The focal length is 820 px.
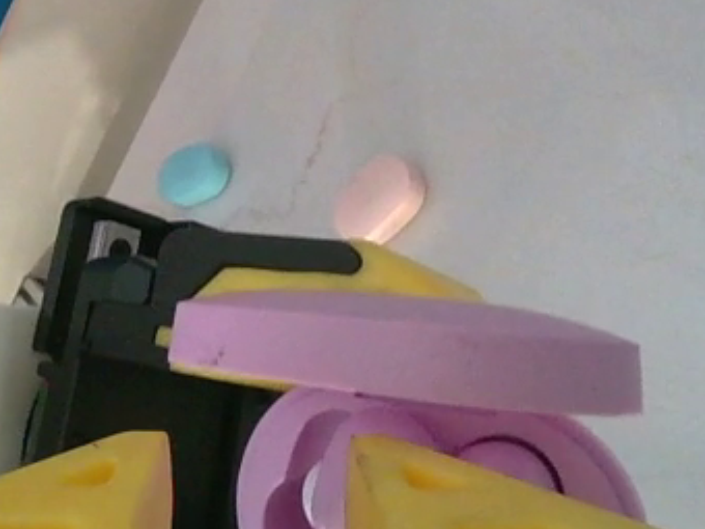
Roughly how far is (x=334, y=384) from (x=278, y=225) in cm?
46.9

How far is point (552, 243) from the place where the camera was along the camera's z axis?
0.445 metres

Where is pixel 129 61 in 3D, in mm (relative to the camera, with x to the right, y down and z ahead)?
(-203, -185, 709)

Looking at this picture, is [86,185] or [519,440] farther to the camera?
[86,185]

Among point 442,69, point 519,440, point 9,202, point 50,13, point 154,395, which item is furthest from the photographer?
point 9,202

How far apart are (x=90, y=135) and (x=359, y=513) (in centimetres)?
68.4

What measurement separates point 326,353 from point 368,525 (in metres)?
0.020

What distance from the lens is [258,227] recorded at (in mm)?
572

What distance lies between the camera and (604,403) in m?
0.096

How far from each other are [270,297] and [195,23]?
606 mm

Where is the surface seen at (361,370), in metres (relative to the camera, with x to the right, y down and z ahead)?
(0.001, 0.012, 0.095)

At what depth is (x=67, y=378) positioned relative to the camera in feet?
0.535

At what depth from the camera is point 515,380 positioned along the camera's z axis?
0.093 metres

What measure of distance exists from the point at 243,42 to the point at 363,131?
156 millimetres

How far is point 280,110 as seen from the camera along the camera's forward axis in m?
0.582

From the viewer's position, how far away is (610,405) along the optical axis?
0.318ft

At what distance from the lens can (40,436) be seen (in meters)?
0.166

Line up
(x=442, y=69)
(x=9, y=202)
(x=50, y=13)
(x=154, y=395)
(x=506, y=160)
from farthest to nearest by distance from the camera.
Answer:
(x=9, y=202)
(x=50, y=13)
(x=442, y=69)
(x=506, y=160)
(x=154, y=395)

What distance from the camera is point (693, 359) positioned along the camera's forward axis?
39.5 cm

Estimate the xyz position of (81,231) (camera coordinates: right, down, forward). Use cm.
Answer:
(-6.1, -0.7, 17.7)

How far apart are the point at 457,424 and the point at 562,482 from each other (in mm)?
17

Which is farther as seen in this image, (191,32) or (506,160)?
(191,32)

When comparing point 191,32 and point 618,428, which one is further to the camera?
point 191,32
